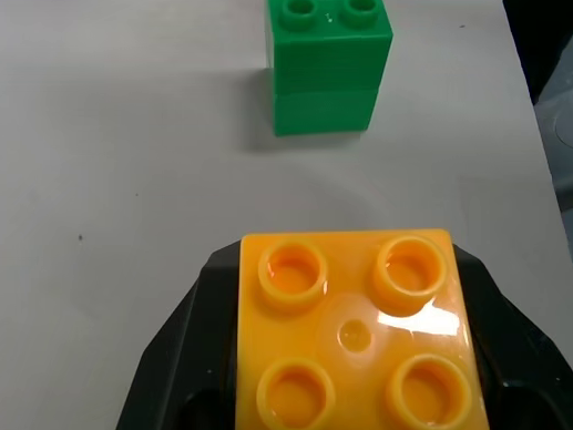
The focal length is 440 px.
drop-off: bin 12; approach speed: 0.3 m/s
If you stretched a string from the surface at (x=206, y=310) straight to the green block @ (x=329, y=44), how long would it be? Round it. 0.08m.
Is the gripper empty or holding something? The gripper is holding an orange toy block between its black fingers.
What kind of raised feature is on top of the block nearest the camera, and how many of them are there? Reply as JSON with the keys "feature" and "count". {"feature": "round hollow studs", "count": 4}
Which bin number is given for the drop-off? Bin 12
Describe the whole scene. A shiny orange toy brick is held between black gripper fingers at the bottom of the view. Beyond it, a green toy brick shape stands on a pale tabletop with a few small dark specks. The table's edge runs down the right side, with a dark area past it.
